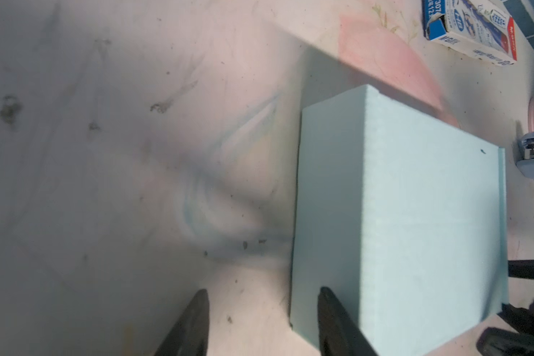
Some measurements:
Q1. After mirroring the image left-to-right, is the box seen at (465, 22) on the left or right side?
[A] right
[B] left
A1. [B]

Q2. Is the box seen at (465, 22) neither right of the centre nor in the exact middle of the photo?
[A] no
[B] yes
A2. [A]

